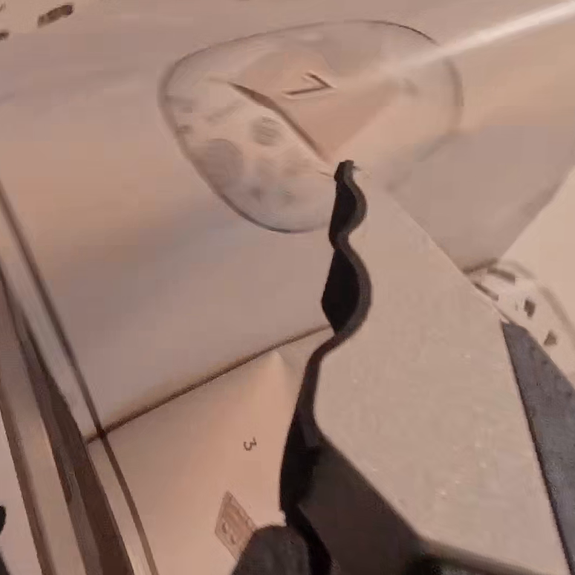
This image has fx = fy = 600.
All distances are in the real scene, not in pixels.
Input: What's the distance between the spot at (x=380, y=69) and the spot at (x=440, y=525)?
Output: roughly 151 mm
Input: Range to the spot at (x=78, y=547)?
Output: roughly 207 mm
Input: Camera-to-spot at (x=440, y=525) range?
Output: roughly 71 mm
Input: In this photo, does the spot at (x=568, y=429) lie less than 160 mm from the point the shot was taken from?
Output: yes
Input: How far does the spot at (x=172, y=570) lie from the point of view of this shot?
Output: roughly 207 mm
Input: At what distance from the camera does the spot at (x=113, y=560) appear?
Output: roughly 212 mm
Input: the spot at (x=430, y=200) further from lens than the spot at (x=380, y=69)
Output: yes
